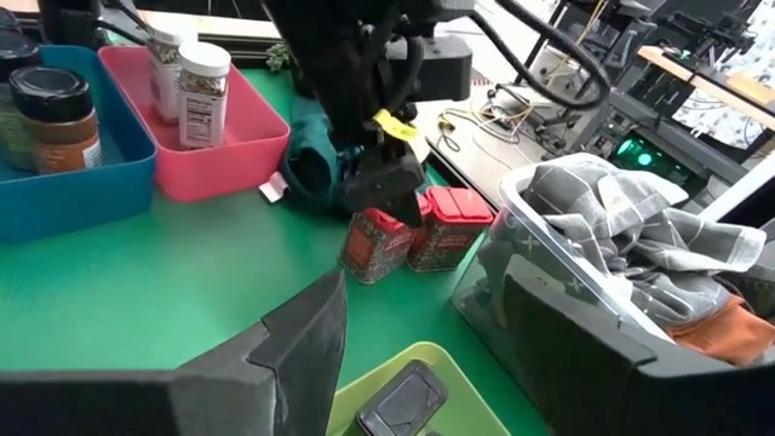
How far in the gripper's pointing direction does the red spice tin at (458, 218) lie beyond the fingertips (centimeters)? Around 25.6 cm to go.
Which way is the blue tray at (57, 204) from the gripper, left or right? From what I can see, left.
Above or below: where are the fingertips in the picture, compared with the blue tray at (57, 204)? In the picture, the fingertips are below the blue tray at (57, 204).
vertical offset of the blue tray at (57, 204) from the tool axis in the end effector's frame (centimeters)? Shift 3.6 cm down.
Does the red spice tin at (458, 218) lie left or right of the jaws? I'm going with right.
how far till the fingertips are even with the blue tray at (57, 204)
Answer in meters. Approximately 0.182 m.
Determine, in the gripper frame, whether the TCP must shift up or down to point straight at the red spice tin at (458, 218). It's down.
